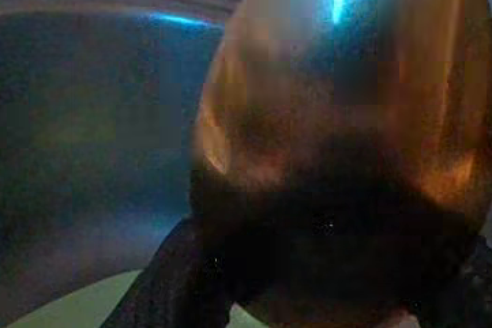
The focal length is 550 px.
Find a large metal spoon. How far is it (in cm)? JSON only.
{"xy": [349, 124], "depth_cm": 7.4}
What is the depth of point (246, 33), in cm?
8.0
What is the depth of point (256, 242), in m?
0.08
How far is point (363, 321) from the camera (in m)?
0.09
